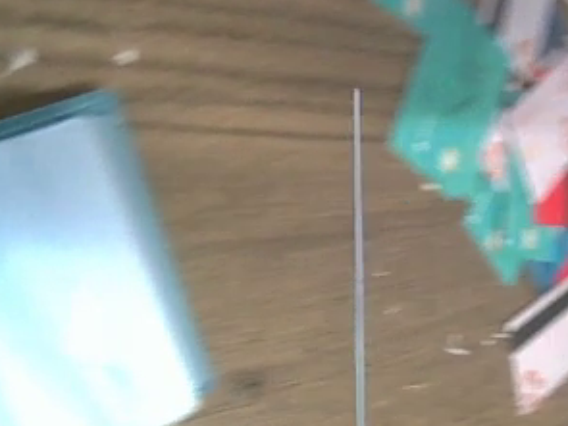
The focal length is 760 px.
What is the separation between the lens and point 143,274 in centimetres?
23.3

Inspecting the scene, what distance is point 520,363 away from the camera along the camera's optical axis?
0.394m

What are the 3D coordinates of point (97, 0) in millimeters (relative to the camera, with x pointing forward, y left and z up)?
(237, 57, 65)

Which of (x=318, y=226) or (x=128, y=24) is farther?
(x=318, y=226)

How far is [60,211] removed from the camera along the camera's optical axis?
21.5 cm

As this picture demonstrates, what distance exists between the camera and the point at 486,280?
373 millimetres

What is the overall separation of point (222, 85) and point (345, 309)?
0.341 feet

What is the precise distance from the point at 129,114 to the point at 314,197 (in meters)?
0.084

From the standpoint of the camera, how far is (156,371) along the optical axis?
23.5 centimetres

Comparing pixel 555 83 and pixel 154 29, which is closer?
pixel 154 29

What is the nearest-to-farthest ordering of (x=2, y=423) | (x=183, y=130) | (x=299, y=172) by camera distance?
(x=2, y=423)
(x=183, y=130)
(x=299, y=172)

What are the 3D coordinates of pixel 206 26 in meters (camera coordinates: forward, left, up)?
(0.264, 0.026, 0.065)

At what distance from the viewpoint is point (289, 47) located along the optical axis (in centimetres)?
28.8

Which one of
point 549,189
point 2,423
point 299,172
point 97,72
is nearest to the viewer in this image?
point 2,423

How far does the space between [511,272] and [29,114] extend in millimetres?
261

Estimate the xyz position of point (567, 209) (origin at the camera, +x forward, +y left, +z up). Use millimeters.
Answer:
(422, -163, 2)

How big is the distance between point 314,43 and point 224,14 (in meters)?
0.044

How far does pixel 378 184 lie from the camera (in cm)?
32.0

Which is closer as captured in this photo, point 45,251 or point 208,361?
point 45,251

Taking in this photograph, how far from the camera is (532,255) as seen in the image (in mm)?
399

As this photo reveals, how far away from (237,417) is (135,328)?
63 mm

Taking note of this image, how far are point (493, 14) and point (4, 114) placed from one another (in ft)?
0.835

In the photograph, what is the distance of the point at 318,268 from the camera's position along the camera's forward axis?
0.298 metres
